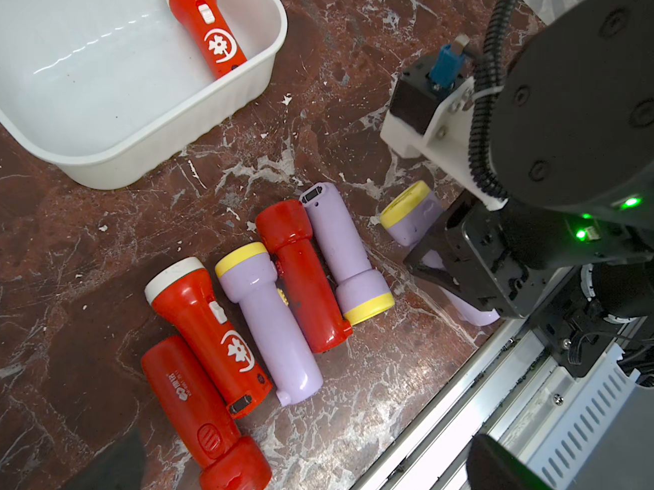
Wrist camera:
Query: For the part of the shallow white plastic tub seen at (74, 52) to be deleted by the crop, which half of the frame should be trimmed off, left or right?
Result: left
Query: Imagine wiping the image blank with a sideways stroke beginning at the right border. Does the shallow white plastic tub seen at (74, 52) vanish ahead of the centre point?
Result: no
